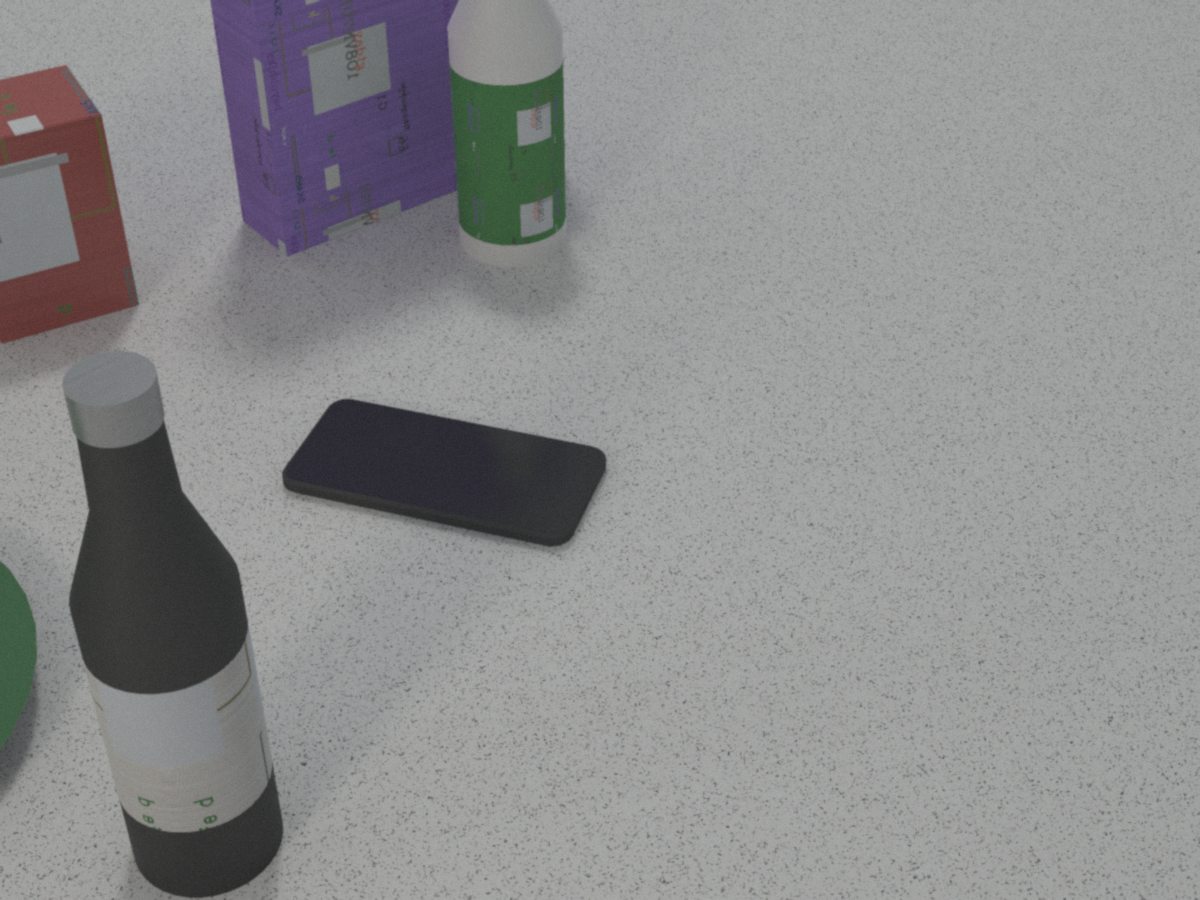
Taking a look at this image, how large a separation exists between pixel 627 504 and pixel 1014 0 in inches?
25.74

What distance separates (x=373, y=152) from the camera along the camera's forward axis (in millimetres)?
1061

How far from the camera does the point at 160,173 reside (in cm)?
113.7

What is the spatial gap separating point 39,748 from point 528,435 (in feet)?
0.944

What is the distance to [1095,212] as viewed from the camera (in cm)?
109.8

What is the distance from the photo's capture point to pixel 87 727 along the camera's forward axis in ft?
2.518

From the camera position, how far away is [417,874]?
70.6 cm

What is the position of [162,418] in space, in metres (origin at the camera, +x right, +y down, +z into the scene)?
(-0.144, -0.010, 0.585)

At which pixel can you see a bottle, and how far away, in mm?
[166, 646], 613 mm

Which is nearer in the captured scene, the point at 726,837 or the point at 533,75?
the point at 726,837

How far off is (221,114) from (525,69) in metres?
0.311

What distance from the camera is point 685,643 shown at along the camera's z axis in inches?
31.76

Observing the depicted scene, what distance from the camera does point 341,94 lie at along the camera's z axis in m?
1.025

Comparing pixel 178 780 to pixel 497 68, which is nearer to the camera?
pixel 178 780

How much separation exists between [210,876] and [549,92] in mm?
489

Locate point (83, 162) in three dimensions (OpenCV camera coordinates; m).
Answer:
(-0.277, -0.154, 0.953)

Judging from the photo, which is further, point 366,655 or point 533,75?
point 533,75

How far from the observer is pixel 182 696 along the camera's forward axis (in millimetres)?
629
